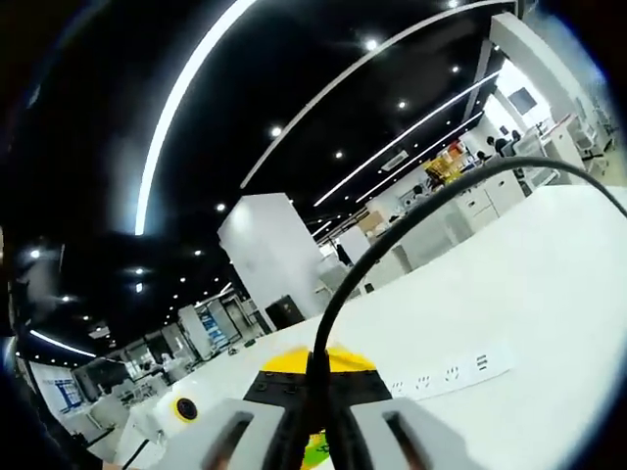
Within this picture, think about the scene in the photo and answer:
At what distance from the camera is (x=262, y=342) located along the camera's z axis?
48.12 inches

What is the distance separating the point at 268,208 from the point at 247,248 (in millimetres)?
740

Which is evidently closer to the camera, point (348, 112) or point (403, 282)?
point (403, 282)

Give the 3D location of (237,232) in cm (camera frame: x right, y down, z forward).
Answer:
(-127.3, -25.8, 315.8)

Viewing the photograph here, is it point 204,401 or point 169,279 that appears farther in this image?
point 169,279

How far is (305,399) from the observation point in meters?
0.066

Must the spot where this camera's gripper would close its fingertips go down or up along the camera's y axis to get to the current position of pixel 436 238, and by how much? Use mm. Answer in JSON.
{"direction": "up", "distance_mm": 116}

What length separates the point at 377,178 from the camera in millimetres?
5132

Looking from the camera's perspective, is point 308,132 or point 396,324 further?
point 308,132

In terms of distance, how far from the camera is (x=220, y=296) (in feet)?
17.406

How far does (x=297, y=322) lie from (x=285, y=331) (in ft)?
5.147

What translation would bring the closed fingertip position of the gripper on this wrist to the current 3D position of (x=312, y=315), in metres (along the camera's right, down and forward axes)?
(-0.074, 0.884, 2.652)

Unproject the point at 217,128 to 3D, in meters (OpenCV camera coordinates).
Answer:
(-1.240, -1.510, 2.066)

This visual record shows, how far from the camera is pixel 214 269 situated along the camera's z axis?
4949 millimetres

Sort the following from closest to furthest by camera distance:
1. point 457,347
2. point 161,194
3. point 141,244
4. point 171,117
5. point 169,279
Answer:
point 457,347
point 171,117
point 161,194
point 141,244
point 169,279

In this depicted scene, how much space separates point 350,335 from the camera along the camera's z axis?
21.87 inches

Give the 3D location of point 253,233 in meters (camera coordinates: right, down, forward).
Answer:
(-0.950, -0.225, 2.999)

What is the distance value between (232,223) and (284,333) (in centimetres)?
254.8

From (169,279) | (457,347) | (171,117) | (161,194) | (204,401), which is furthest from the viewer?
(169,279)

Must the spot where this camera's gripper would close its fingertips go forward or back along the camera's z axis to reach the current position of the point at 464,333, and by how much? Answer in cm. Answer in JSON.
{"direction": "forward", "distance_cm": 11.5}

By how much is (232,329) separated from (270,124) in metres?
4.994

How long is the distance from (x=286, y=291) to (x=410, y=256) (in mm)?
2043

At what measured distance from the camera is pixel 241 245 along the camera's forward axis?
317.3 centimetres

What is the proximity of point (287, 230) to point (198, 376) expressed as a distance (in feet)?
8.422

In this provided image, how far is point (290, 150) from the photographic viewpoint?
3.255 metres

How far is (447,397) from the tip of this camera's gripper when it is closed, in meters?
0.188

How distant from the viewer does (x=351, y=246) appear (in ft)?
7.692
